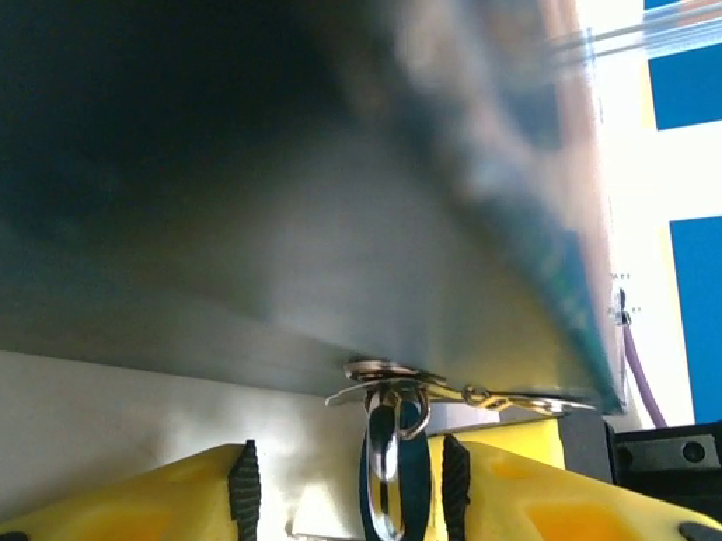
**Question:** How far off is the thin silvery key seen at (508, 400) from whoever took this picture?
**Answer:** 13.7 cm

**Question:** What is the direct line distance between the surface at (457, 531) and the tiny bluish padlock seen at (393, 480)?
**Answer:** 3.8 cm

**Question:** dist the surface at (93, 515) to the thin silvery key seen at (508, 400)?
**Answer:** 9.8 cm

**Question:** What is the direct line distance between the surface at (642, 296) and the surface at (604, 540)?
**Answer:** 60.1 cm

